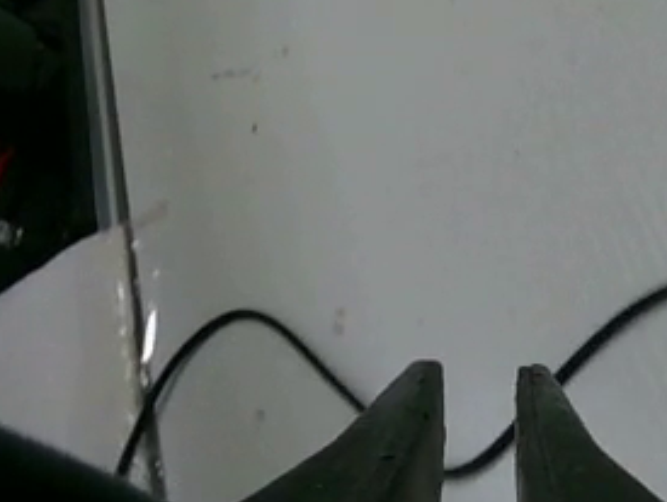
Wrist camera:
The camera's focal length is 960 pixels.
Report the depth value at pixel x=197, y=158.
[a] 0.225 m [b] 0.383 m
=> b
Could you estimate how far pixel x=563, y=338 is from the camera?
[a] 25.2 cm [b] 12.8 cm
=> a
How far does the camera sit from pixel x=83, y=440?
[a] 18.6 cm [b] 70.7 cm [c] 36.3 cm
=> c
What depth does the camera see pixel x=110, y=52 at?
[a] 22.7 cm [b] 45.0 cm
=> b
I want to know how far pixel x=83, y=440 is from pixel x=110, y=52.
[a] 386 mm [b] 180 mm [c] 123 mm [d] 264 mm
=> b
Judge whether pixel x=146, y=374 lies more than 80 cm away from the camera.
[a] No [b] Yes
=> a
